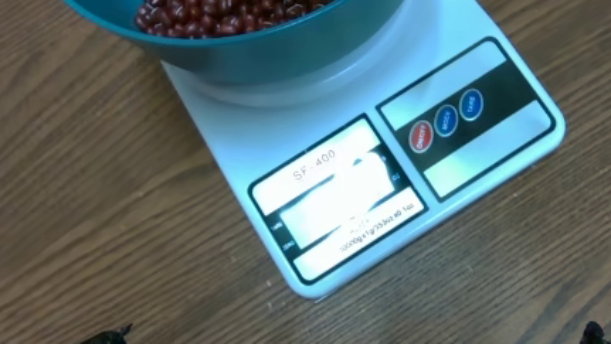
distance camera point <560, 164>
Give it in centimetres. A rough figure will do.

21 cm.

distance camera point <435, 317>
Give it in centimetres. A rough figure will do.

21 cm.

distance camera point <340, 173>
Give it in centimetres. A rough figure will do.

22 cm.

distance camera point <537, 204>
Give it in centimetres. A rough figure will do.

21 cm.

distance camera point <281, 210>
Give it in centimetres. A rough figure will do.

22 cm.

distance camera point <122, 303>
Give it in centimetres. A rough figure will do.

24 cm.

